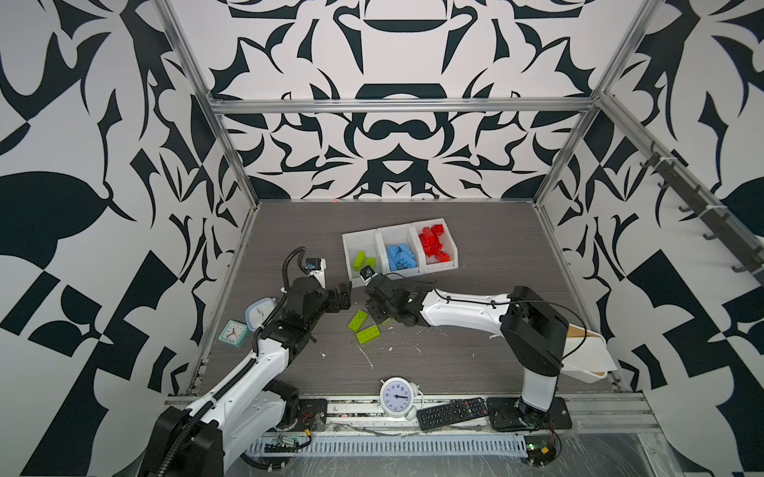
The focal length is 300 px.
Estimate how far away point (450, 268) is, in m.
1.003
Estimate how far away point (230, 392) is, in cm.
46.6
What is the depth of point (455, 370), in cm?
83.0
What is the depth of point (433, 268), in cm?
100.7
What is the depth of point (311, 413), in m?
0.737
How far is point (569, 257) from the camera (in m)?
1.123
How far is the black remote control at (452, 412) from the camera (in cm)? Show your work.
Opposite edges: (417, 420), (487, 405)
Real span ≈ 18.1 cm
Apparent span = √((487 − 417)² + (420 − 405)²) = 72 px
Depth = focal length × real span / apparent span = 300 × 18.1 / 72 = 75.4 cm
